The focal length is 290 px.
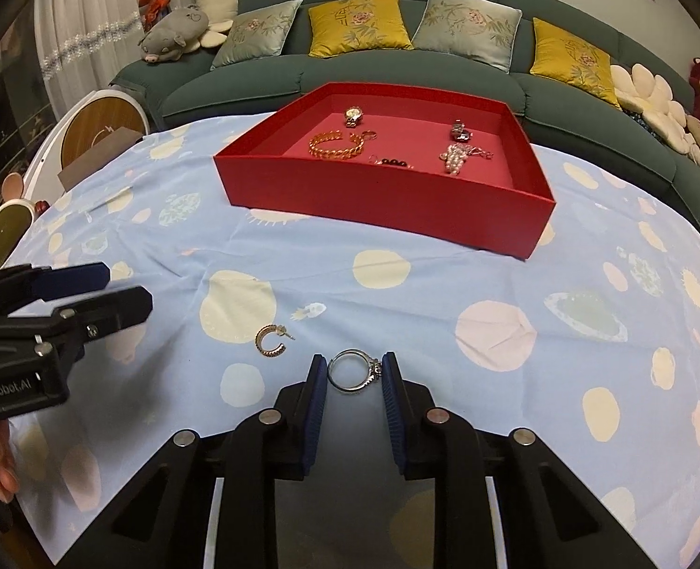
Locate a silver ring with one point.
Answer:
[354,370]

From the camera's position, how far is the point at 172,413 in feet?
0.400

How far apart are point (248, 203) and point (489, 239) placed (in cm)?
18.3

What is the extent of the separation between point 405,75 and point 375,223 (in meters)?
0.768

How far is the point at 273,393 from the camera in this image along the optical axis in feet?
0.426

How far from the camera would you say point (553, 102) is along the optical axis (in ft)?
1.880

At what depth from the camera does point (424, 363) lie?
0.442ft

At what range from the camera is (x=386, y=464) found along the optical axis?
106 mm

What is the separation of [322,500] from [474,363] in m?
0.098

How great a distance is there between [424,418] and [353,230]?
0.470 feet

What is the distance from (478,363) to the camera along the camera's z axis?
0.431 ft

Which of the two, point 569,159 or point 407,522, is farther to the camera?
point 569,159

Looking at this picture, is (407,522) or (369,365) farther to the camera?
(369,365)

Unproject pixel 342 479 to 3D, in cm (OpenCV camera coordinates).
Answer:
(-0.3, 8.3, 10.3)

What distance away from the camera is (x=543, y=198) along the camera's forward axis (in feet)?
0.435

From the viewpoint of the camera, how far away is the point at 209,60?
1.014 metres

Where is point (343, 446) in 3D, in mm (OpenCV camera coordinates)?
(-3, 71, 113)

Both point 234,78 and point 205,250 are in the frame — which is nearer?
point 205,250
